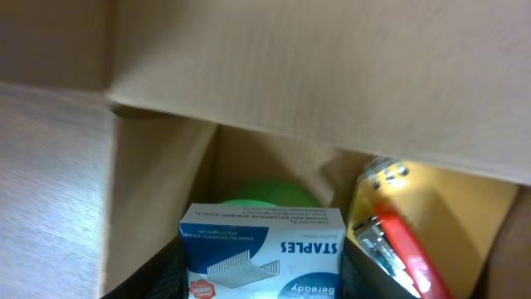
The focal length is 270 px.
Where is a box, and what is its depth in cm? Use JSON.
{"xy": [274, 260], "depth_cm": 8.1}
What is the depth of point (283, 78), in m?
0.079
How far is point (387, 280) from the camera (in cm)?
6.3
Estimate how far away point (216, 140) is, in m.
0.187
